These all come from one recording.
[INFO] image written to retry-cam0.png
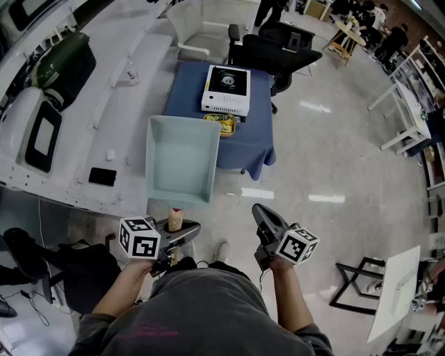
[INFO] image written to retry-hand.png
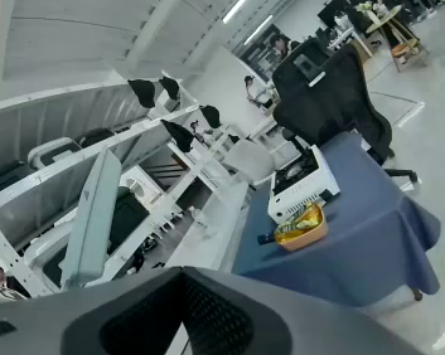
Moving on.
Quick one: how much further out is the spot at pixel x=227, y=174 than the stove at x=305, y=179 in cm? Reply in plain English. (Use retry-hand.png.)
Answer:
169.3 cm behind.
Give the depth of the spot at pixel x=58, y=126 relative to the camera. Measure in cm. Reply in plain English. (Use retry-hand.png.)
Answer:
The spot at pixel x=58, y=126 sits about 94.2 cm away.
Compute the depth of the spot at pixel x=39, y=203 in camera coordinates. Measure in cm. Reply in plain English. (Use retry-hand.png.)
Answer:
I'd estimate 63.4 cm.
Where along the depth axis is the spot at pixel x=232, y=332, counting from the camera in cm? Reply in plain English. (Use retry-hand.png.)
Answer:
6.7 cm from the camera.
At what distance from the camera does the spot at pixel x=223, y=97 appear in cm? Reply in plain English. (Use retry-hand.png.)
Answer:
506.1 cm.
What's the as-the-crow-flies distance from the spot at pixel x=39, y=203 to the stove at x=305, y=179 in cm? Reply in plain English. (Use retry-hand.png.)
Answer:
They're about 115.9 cm apart.
